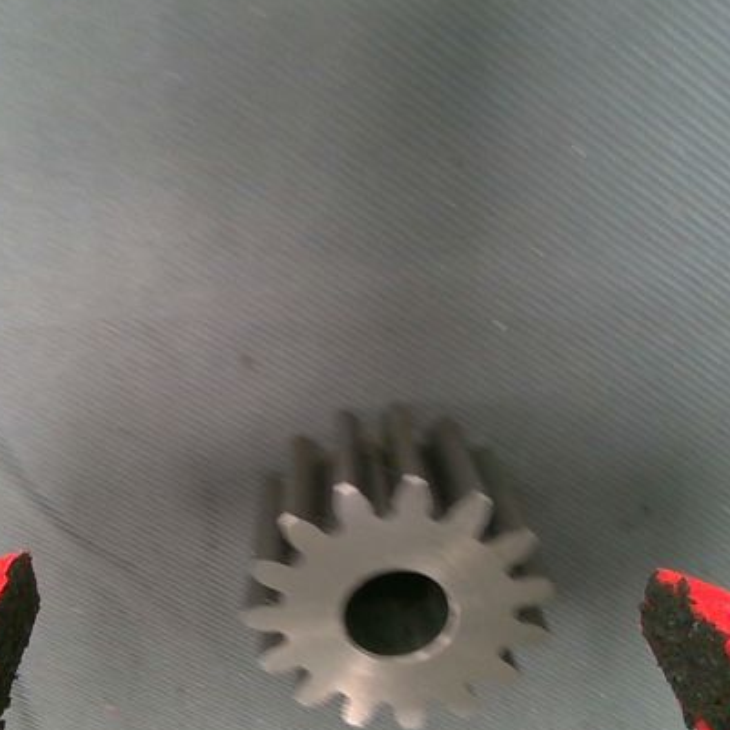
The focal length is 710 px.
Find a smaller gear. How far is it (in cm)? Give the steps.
Location: (397, 599)
Endpoints: (377, 711), (435, 425)
Size in the image = √((435 - 377)² + (711 - 425)²) = 292 px
Physical size ≈ 4.5 cm
Depth = focal length · physical size / size in the image = 710 · 4.5 / 292 = 10.9 cm
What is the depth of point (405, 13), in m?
0.09
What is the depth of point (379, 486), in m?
0.10
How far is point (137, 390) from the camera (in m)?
0.11
